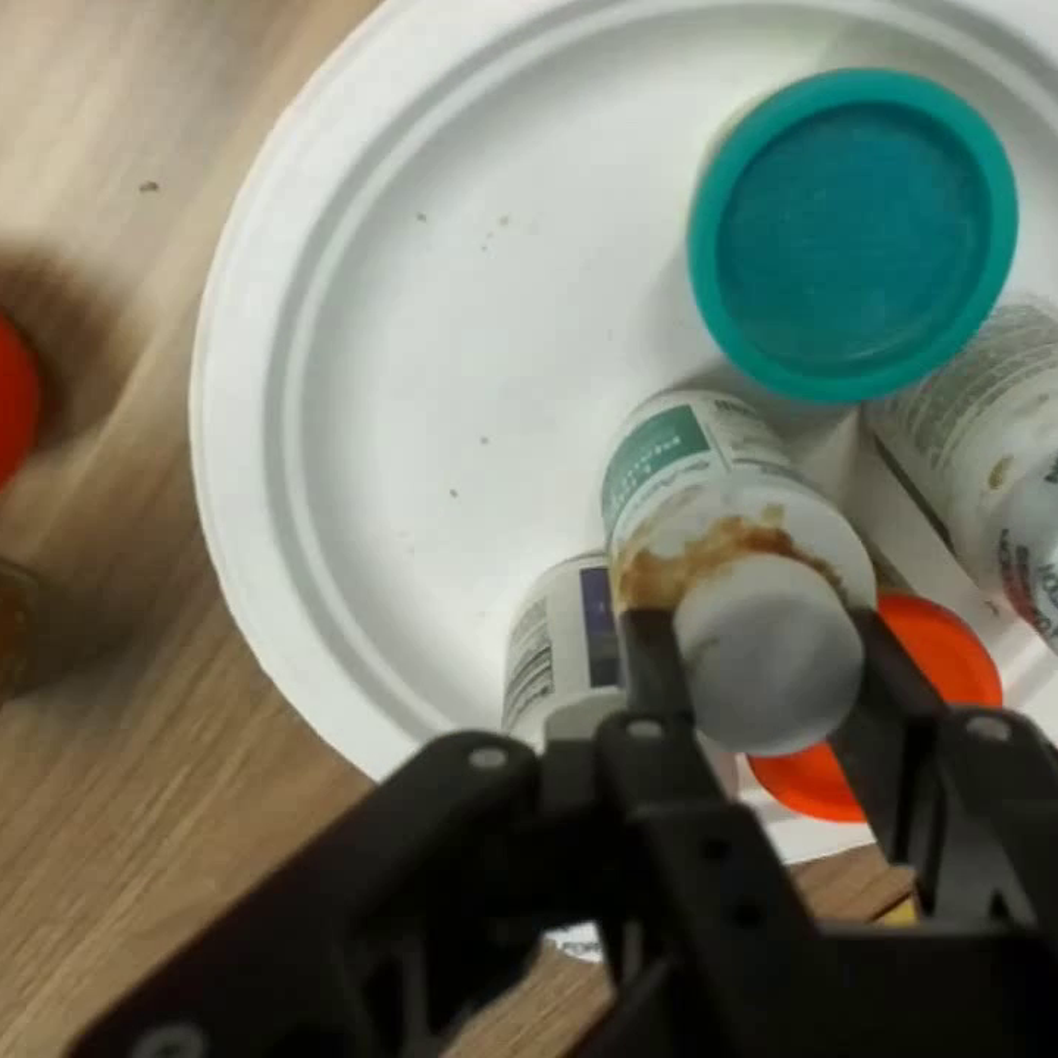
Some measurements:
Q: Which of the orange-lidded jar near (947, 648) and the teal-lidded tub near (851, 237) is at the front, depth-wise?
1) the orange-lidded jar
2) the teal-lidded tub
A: 2
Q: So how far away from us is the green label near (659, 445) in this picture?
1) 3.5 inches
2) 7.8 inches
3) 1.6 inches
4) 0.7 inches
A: 2
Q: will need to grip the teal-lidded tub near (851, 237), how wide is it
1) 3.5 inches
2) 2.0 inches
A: 2
